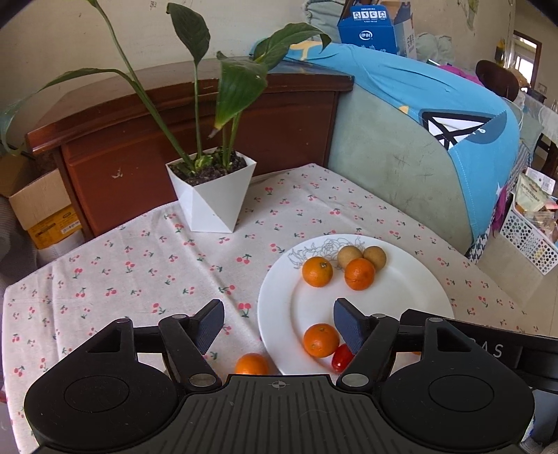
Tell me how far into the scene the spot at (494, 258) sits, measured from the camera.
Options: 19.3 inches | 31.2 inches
31.2 inches

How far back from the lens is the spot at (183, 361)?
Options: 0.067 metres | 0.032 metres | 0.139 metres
0.067 metres

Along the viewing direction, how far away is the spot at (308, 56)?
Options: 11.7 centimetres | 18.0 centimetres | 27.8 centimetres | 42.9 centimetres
42.9 centimetres

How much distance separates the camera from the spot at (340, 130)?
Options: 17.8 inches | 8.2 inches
17.8 inches

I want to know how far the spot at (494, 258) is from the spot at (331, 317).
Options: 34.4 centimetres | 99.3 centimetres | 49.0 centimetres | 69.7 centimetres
99.3 centimetres

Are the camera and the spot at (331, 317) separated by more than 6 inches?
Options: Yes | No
Yes

